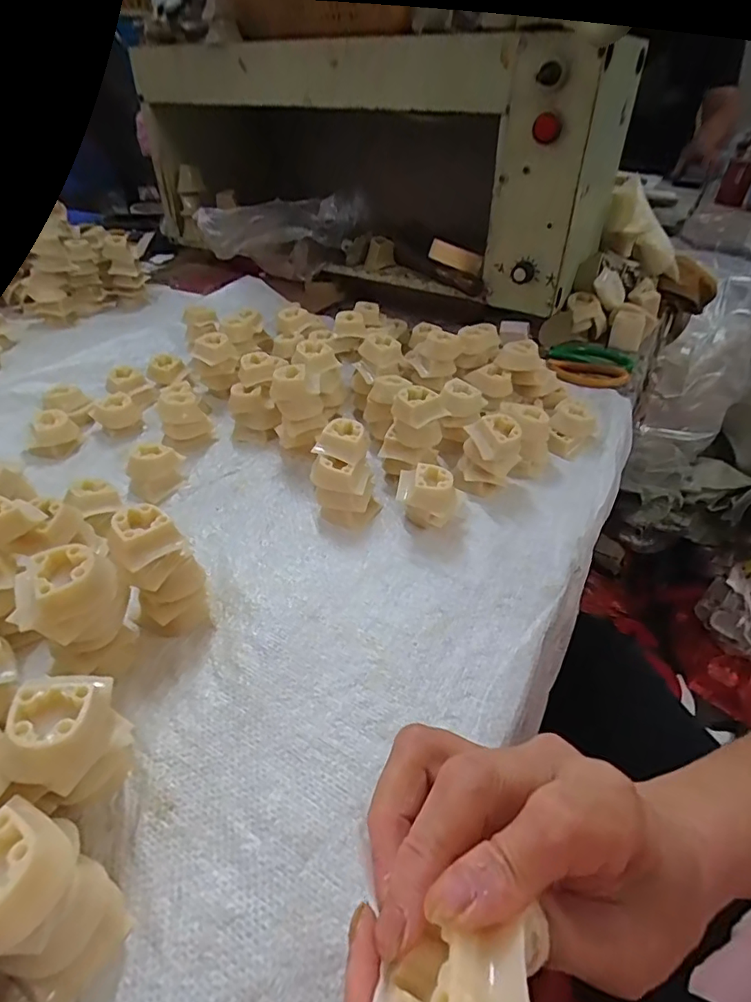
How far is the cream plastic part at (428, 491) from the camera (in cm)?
41.9
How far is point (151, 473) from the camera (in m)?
0.446
